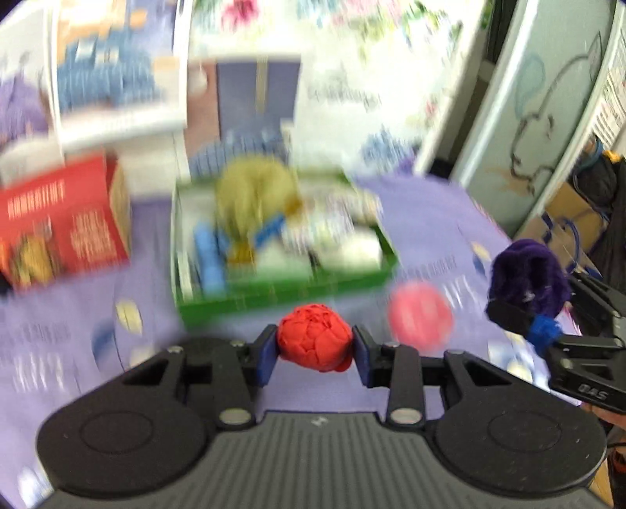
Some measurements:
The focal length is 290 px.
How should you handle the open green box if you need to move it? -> Keep it level so nothing spills.
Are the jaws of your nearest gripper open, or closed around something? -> They are closed around a red ball.
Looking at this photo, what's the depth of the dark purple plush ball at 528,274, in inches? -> 6.1 in
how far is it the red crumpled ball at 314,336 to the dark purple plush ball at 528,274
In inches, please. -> 5.6 in
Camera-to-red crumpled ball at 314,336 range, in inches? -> 4.8 in
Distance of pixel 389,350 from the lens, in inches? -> 3.9 in
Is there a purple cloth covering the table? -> Yes, a purple patterned one.
